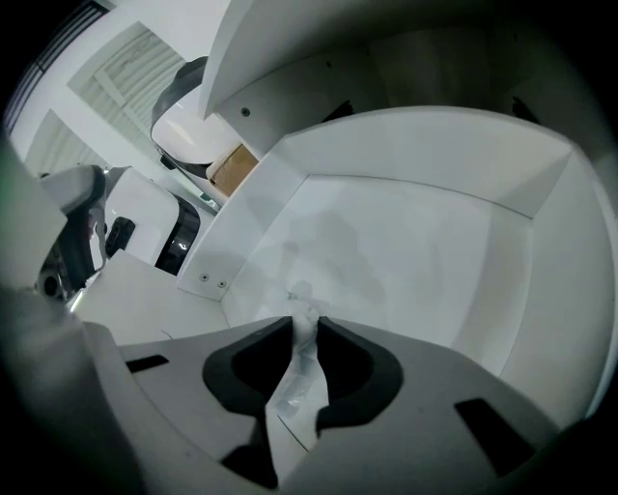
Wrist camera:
### I need to know which of point <379, 311> and point <253, 314> is farther from the camera.
point <253, 314>

### Let me check the distance from point <402, 179> to point <253, 314>. Measure in mm. Leave out the unit.
246

### Would point <246, 172> be farther from the viewpoint than point <394, 320>? Yes or no?
yes

### From the camera, how far is point <402, 179> (mm)? Leave out the unit.
134

### When you look at this photo, can you tell me which of the two, point <278, 236> or point <410, 291>, is positioned farther away from the camera that took it?
point <278, 236>

### Give the 3D distance separating point <394, 320> and point <278, 236>. Measure in mm. Leave out the unit.
182

### Point <379, 311> to point <246, 172>, how far (mm)? Leave out the unit.
361

